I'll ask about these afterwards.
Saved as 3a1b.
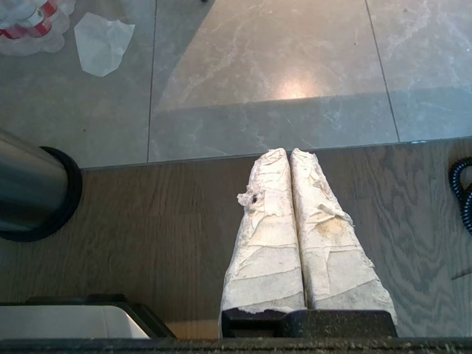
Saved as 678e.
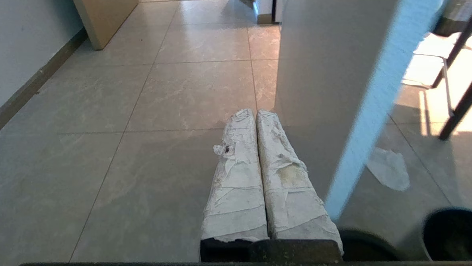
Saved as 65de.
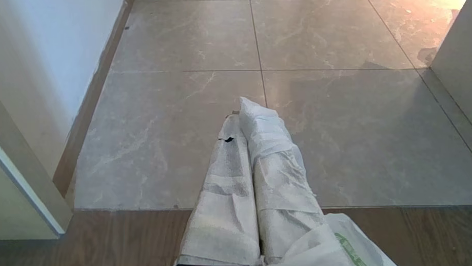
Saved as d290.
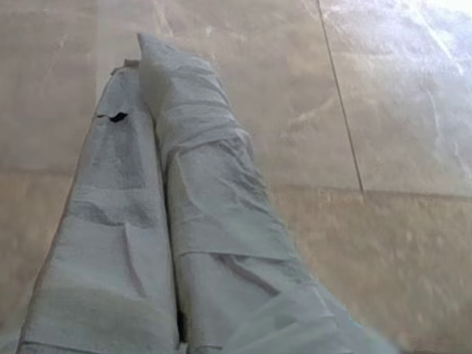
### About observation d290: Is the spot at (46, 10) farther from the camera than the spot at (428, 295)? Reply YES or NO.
YES.

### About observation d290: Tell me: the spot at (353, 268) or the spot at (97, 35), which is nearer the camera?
spot at (353, 268)

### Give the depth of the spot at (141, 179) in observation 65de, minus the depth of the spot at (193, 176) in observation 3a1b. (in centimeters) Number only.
17.7

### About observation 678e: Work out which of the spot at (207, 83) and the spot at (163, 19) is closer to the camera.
spot at (207, 83)

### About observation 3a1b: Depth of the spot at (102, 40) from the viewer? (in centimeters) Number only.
93.6

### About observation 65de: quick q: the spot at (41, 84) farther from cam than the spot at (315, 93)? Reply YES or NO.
NO.

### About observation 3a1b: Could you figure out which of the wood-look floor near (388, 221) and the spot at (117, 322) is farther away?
wood-look floor near (388, 221)

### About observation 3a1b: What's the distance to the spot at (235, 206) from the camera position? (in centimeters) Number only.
73.4

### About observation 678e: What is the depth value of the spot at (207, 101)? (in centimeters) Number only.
130.0

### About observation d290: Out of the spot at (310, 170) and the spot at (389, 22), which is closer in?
spot at (310, 170)

